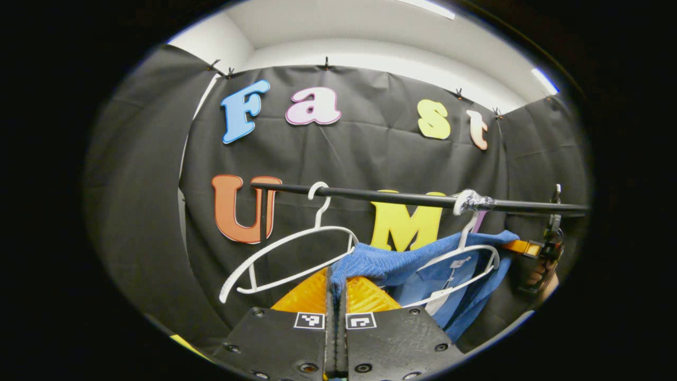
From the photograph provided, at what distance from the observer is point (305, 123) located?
0.589 m

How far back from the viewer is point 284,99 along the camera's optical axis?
59.1 cm

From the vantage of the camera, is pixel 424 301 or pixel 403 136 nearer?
pixel 424 301

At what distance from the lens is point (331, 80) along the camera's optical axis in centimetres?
60.9

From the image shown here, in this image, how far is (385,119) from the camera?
60.6cm

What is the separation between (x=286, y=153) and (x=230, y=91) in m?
0.550

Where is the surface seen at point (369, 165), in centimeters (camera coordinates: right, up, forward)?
(11.7, 11.7, 60.4)

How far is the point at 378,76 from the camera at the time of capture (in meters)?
0.612

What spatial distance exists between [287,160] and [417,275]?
1.854ft

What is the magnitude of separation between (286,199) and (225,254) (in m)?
0.411

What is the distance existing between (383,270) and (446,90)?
1.029 m

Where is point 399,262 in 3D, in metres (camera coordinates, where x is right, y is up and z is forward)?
(0.057, -0.074, 0.139)

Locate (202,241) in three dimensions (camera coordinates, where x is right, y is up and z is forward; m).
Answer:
(-0.610, -0.243, 0.549)

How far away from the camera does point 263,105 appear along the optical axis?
0.579 m

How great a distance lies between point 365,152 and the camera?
603 mm

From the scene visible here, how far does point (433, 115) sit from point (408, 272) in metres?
0.757

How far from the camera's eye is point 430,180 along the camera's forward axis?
613 mm

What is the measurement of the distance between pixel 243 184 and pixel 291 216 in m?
0.235

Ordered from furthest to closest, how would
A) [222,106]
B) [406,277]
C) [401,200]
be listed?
[222,106]
[401,200]
[406,277]

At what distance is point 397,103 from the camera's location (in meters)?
0.605

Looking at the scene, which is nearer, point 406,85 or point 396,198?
point 396,198

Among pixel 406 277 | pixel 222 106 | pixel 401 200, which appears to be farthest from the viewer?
pixel 222 106
